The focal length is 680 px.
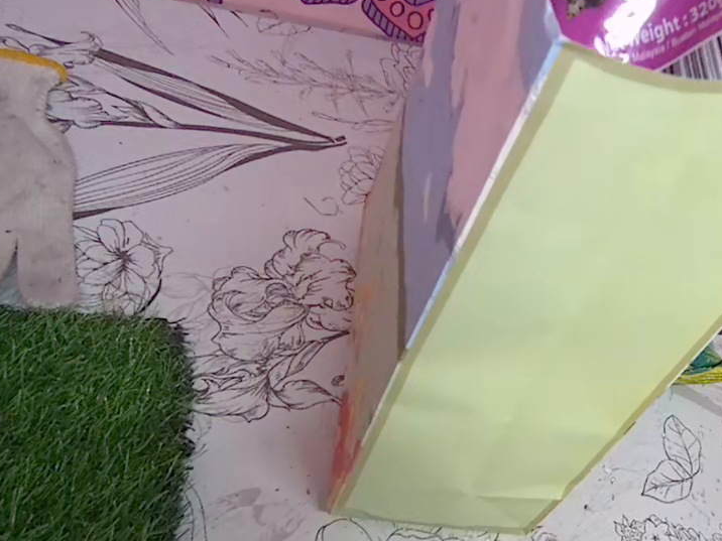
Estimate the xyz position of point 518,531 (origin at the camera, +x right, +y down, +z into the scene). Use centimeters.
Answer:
(8.6, 13.5, 35.7)

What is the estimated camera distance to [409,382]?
264mm

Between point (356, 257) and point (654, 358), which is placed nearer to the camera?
point (654, 358)

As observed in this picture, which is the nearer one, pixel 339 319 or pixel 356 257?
pixel 339 319

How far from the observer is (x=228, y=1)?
0.647 metres

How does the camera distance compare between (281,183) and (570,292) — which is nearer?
(570,292)

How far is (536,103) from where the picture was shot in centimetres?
17.1

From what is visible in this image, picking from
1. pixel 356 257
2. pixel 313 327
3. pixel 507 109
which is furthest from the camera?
pixel 356 257

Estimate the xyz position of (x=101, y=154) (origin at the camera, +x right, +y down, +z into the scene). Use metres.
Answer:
(-0.153, -0.065, 0.493)

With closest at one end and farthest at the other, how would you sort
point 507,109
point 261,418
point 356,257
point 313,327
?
point 507,109 → point 261,418 → point 313,327 → point 356,257

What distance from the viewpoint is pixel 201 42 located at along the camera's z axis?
57.9 centimetres

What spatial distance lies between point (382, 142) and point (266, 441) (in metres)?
0.250

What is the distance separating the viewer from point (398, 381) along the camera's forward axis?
265 millimetres

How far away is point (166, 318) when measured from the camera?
42.3cm

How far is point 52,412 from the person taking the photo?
369 millimetres

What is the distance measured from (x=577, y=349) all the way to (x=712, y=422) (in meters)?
0.256

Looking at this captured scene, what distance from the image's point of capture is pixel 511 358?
0.805 ft

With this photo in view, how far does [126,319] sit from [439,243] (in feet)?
0.765

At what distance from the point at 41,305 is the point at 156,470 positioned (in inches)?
4.24

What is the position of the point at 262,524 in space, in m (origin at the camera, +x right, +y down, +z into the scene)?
(-0.045, 0.119, 0.354)

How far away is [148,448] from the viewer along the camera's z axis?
1.197 ft

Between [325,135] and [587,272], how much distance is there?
355 mm

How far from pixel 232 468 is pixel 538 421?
0.170 metres
